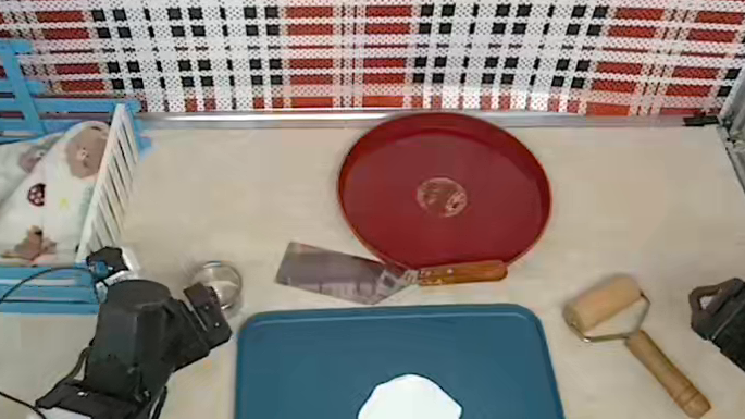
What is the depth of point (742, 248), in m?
1.081
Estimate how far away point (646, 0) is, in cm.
113.3
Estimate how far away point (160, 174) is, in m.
1.169
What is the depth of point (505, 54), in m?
1.225
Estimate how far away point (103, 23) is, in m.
1.163
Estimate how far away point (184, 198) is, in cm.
114.0
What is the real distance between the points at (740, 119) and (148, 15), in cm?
91.6
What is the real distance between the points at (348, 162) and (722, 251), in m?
0.527
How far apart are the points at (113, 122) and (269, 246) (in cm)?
27.6
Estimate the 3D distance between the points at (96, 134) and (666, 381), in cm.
79.4
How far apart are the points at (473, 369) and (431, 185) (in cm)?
29.0
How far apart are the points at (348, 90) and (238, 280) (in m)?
0.404
